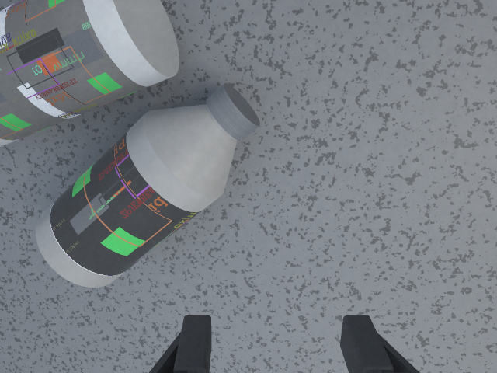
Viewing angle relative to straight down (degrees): 20
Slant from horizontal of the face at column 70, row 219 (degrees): 24
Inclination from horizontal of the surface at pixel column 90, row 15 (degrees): 3
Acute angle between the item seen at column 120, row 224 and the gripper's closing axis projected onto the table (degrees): 41
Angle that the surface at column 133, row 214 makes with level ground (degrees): 15
